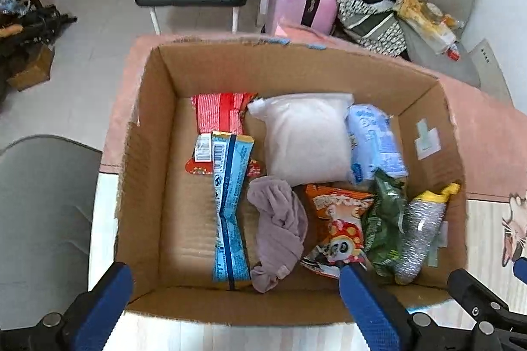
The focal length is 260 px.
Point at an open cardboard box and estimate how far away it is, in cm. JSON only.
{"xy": [147, 171], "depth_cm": 25.2}
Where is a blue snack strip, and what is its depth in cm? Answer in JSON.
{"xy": [231, 201], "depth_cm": 27.1}
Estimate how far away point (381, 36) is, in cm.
75.7
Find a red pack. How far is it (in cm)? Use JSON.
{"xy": [218, 109], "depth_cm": 28.9}
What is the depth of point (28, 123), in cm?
112.1
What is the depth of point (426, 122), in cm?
26.6
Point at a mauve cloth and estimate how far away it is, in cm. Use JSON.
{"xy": [278, 227], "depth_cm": 25.9}
